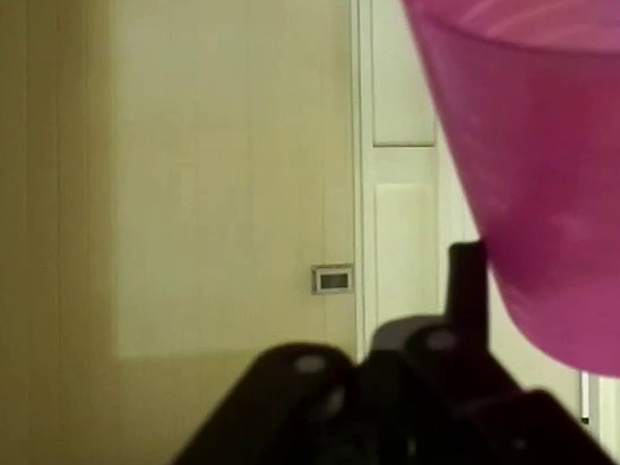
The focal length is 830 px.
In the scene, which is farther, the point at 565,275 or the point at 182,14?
the point at 182,14

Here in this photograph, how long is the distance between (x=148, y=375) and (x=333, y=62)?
1197 millimetres

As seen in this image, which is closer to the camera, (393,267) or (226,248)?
(393,267)

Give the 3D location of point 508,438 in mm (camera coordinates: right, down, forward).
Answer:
(22, 23, 91)

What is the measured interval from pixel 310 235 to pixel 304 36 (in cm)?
68.7

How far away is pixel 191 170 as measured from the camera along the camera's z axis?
2840 millimetres

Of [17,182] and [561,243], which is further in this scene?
[17,182]

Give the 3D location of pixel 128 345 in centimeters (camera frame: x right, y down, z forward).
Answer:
(-55.7, 35.6, 281.6)

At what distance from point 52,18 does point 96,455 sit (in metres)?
1.37

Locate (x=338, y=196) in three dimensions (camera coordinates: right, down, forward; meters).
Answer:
(0.104, -0.126, 2.910)

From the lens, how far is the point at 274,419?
0.349ft

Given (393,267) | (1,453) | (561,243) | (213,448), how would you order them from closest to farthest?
(213,448) < (561,243) < (393,267) < (1,453)

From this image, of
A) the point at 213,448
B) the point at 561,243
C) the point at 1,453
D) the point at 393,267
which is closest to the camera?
the point at 213,448

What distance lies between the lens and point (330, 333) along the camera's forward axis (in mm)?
2919

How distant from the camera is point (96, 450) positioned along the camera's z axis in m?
2.80

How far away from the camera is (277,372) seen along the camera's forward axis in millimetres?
116

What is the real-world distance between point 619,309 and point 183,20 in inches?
111.63

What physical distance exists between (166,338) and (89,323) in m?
0.23

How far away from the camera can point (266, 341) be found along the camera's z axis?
288.2 centimetres

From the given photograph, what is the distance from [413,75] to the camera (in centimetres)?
205.1

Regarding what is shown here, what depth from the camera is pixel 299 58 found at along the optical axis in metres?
2.89

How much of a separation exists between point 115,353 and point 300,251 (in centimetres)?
65.3

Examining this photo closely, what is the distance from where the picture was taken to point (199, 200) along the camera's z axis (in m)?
2.84
